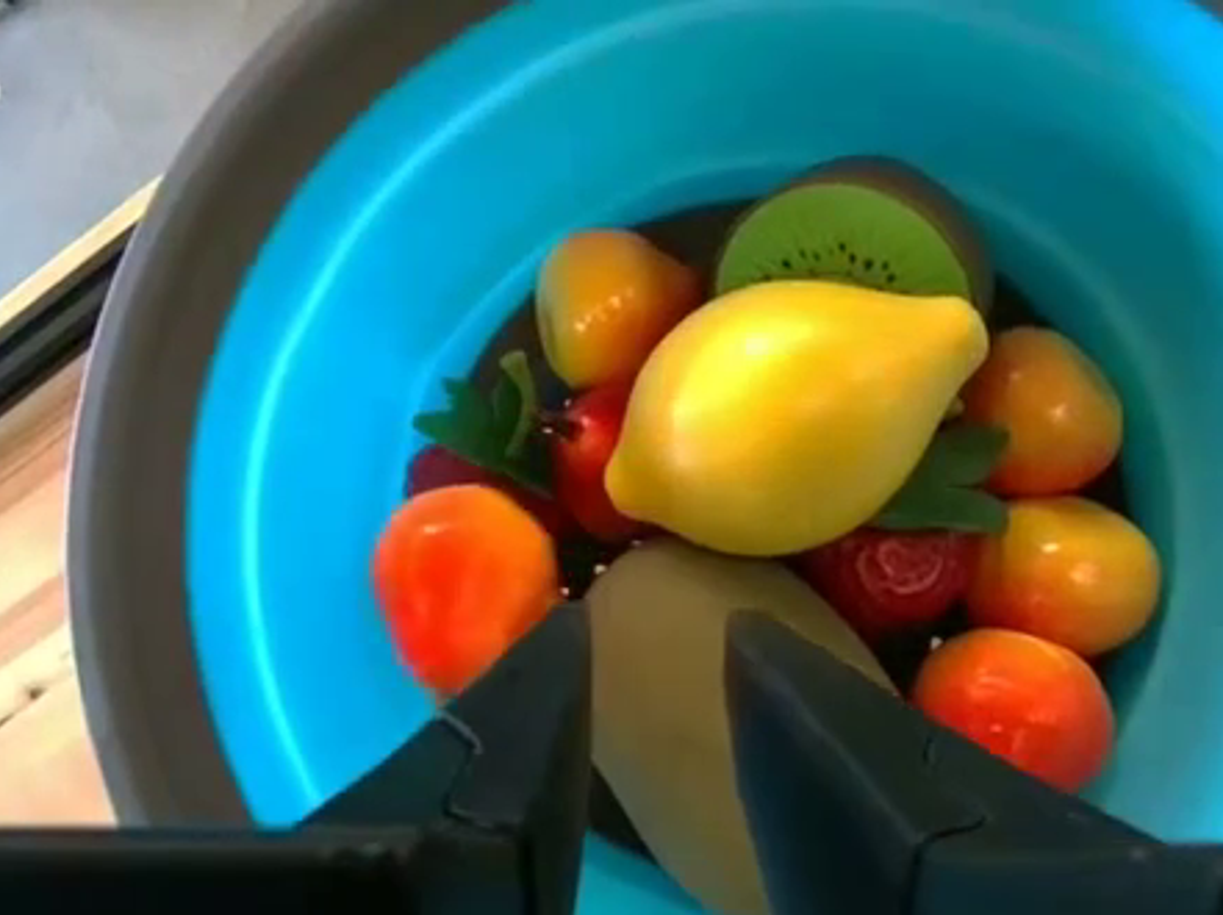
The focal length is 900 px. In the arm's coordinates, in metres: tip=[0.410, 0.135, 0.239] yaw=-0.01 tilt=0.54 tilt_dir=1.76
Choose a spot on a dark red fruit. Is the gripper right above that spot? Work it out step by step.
Dark red fruit: at (891, 578)
Going straight down, the gripper lands at: (665, 665)
Gap right in the image ≈ 0.039 m
Gap up in the image ≈ 0.014 m
Image right, in the arm's axes = (cos(yaw), sin(yaw)) = (cos(-0.01), sin(-0.01)) = (1.000, -0.010)
Image up, in the arm's axes = (-sin(yaw), cos(yaw)) = (0.010, 1.000)
Move = gap right × image right + gap up × image up = 0.039 × (1.000, -0.010) + 0.014 × (0.010, 1.000) = (0.039, 0.014) m
Goal = tip + move = (0.410, 0.135) + (0.039, 0.014) = (0.449, 0.149) m
Distance to move = √(0.039² + 0.014²) = 0.041 m
Lined up (within 0.02 m)? 0.041 ≥ 0.02, so no
